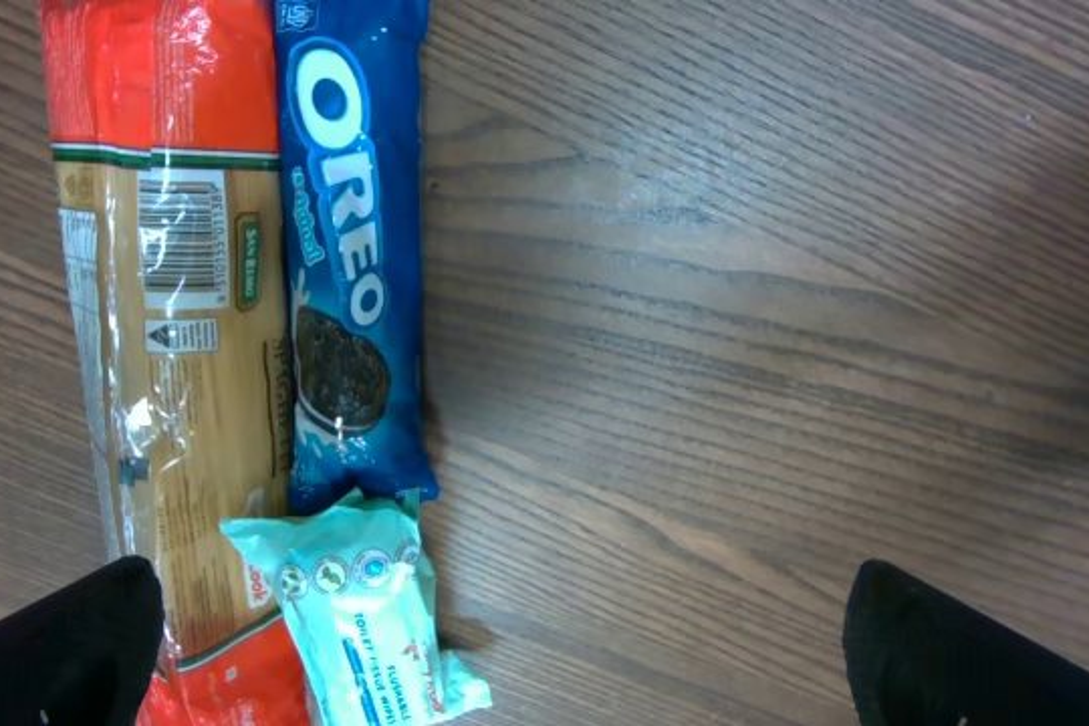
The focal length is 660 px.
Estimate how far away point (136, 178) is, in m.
0.198
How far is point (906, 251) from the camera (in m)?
0.249
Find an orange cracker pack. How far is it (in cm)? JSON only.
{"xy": [158, 63], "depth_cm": 19.1}
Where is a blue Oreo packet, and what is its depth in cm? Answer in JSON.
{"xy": [345, 39], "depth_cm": 19.9}
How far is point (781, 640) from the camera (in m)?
0.298
